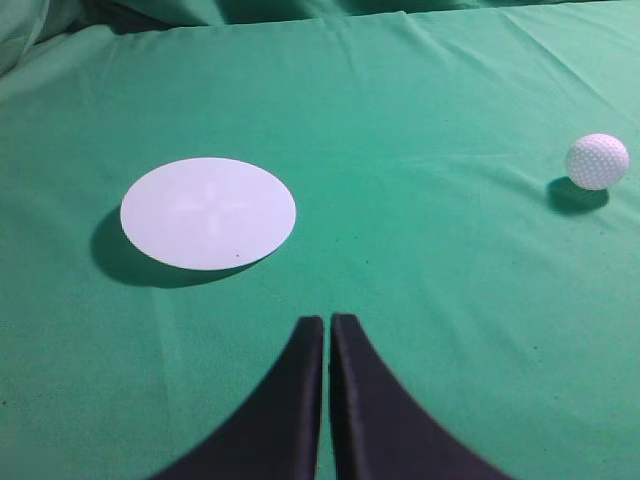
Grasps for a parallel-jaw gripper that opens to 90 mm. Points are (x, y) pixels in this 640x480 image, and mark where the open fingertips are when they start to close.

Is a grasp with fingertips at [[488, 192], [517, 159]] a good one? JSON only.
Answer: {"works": false, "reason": "misses"}

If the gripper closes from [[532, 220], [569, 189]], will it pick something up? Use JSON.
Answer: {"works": false, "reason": "misses"}

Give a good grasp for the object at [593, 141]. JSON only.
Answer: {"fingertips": [[575, 192], [629, 179]]}

